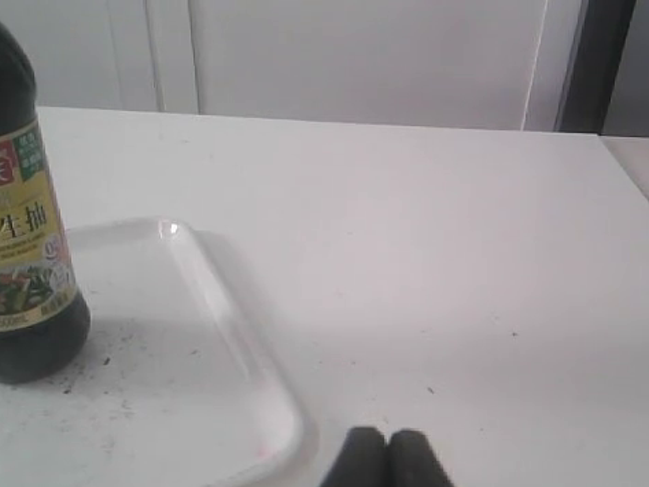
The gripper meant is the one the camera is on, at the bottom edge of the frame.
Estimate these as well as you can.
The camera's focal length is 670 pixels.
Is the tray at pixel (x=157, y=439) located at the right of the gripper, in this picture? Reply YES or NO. NO
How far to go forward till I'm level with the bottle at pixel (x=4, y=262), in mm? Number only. 211
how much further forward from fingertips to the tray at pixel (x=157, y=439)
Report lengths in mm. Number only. 194
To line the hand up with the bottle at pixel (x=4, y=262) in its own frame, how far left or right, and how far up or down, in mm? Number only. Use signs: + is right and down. -179, 25
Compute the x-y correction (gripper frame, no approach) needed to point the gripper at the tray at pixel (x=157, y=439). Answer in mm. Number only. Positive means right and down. -112, 113
